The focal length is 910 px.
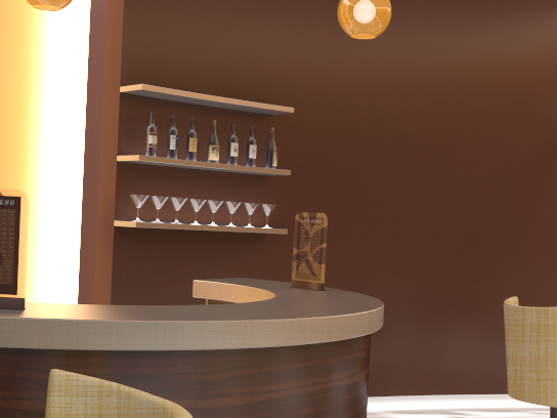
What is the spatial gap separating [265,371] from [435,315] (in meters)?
4.37

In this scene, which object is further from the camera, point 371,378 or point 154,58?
point 371,378

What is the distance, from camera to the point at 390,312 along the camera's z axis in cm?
727

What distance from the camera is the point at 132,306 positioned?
11.3 feet

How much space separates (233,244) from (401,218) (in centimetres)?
152

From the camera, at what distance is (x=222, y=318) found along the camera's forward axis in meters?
3.20

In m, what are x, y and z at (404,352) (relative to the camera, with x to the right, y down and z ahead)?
(1.03, 1.17, 7.32)

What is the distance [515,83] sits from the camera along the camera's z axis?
25.2ft

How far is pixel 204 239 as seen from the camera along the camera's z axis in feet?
21.0

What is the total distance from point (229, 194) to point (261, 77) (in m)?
0.89

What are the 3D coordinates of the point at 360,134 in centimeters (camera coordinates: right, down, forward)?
(64, -58, 713)

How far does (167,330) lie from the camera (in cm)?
302

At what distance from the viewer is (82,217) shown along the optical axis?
7.29m

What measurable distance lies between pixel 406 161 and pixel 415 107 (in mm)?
440

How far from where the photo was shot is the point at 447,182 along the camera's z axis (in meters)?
7.46

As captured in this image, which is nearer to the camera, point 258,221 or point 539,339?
point 539,339

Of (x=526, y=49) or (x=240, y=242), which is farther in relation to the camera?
(x=526, y=49)

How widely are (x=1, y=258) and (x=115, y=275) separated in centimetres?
280

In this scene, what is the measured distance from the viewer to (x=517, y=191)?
25.2 feet

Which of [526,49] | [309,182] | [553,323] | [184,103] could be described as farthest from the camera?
[526,49]

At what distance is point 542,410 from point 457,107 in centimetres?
263

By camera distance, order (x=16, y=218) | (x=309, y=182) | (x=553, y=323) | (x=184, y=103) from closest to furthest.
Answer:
1. (x=16, y=218)
2. (x=553, y=323)
3. (x=184, y=103)
4. (x=309, y=182)

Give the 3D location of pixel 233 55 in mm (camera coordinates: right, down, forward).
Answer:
(-316, -1084, 6532)
